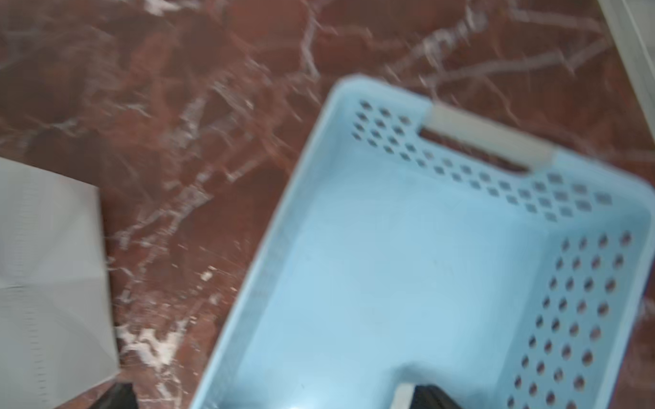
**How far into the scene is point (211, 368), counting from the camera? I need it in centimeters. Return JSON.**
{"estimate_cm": 19.8}

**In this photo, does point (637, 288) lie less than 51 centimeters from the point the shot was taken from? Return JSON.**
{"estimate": true}

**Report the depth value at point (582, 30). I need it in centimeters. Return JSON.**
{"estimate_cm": 35.8}

